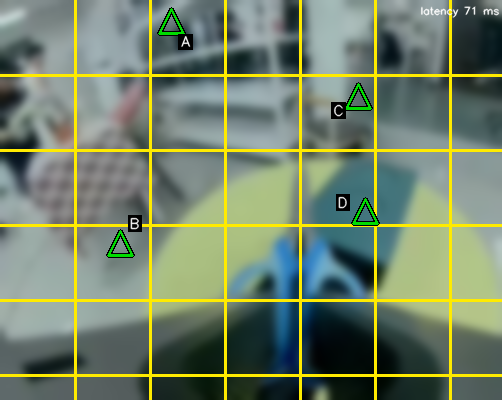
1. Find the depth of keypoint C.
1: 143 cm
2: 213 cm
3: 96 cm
2
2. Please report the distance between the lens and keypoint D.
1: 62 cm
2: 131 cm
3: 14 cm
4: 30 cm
4
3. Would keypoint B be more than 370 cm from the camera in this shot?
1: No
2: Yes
1
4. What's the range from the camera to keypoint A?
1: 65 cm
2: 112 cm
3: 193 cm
3
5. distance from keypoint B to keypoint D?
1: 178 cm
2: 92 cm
1
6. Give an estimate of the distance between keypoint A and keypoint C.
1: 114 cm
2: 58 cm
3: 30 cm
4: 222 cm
4
